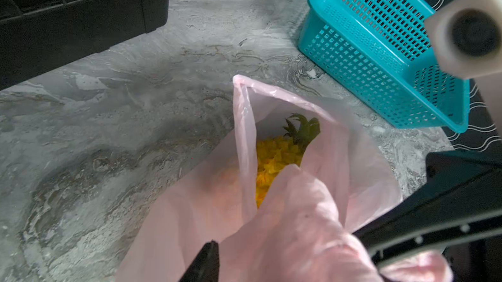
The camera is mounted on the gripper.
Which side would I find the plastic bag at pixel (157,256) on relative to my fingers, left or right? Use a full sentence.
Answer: Measured against the claw, the plastic bag at pixel (157,256) lies left.
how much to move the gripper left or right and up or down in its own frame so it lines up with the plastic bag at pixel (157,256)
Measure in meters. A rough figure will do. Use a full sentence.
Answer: The alignment correction needed for the plastic bag at pixel (157,256) in gripper coordinates is 0.12 meters to the left and 0.14 meters down.
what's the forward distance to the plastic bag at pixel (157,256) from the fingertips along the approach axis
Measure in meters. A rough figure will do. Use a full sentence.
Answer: The approach-axis offset between the TCP and the plastic bag at pixel (157,256) is 0.10 meters.
